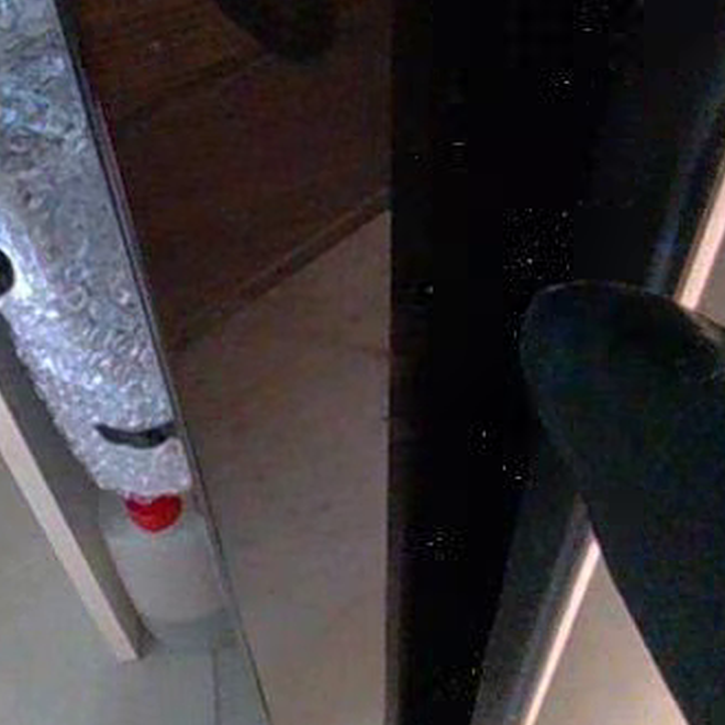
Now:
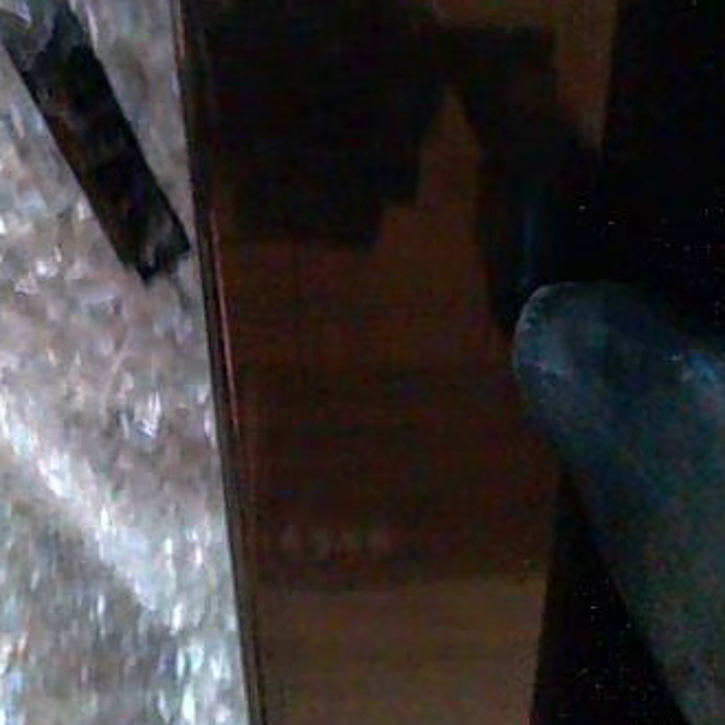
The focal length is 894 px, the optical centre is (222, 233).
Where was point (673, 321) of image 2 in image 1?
on the gripper
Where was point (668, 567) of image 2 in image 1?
on the gripper
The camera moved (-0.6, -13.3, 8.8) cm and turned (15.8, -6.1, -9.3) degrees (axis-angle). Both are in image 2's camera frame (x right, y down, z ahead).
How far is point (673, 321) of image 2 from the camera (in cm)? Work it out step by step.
In image 1: it moves with the camera, so can't triangulate
Depth by eye ~ 8.0 cm
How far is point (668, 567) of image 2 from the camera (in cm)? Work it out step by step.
In image 1: it moves with the camera, so can't triangulate
Depth by eye ~ 7.3 cm
